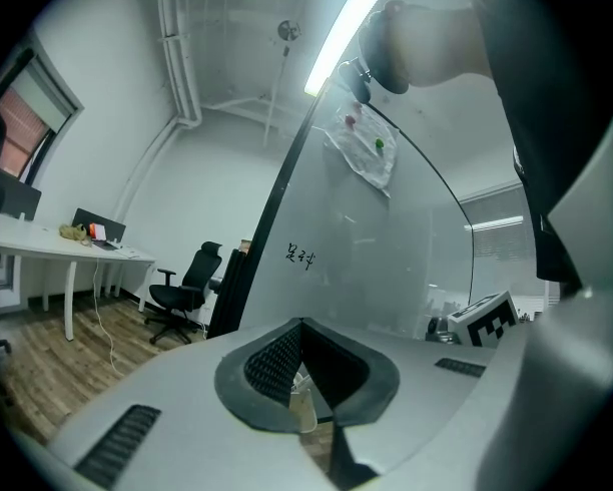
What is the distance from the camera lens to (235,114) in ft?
6.503

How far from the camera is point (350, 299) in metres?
0.271

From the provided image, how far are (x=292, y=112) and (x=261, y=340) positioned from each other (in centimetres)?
283.5

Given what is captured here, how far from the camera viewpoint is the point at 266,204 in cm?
22.4

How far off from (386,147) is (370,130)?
66 millimetres

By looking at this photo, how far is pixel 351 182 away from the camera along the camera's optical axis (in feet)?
0.957

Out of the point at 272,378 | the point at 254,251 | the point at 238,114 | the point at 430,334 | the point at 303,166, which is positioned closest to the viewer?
the point at 272,378

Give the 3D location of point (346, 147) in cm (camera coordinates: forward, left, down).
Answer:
(29.7, -8.9, -21.8)

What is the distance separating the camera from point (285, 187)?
237 millimetres

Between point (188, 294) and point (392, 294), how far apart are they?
182.8 centimetres

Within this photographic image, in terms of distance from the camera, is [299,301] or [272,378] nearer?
[272,378]

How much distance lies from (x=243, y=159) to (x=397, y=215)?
95.69 inches

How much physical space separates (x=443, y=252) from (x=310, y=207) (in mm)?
567

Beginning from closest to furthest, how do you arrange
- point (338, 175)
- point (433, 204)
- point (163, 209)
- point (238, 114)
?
1. point (338, 175)
2. point (433, 204)
3. point (163, 209)
4. point (238, 114)

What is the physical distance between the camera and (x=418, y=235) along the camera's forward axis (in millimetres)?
382

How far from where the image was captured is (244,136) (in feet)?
6.759

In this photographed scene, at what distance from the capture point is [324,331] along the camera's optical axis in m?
0.088

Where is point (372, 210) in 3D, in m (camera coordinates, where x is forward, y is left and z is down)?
(0.308, -0.142, -0.075)

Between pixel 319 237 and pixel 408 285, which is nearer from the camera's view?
pixel 319 237

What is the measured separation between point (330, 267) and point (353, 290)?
69mm

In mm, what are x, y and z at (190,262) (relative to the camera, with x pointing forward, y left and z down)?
(1711, 1540, 223)

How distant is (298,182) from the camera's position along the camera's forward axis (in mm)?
247

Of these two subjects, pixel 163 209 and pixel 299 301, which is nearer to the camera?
pixel 299 301
